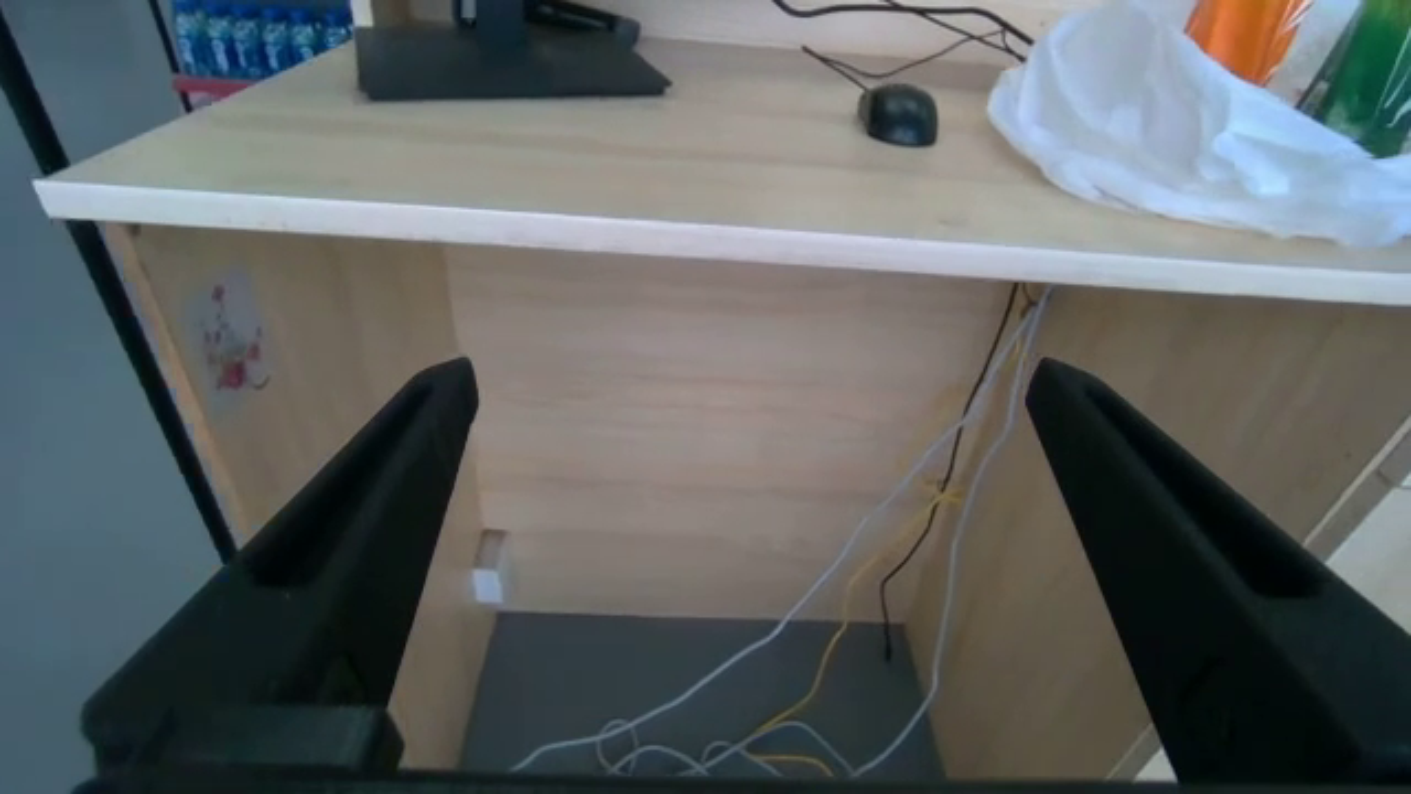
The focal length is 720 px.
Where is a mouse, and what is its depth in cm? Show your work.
Pixel: (894, 106)
Opposite edges: (860, 115), (935, 115)
Size in the image = 935 - 860 = 75 px
Real size: about 5.2 cm
Distance = focal length * real size / size in the image = 720 * 5.2 / 75 = 49.9 cm
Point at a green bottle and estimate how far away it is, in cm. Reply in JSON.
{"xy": [1359, 91], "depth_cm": 47.0}
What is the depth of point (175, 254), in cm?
43.9
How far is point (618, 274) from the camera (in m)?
0.88
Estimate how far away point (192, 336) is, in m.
0.47
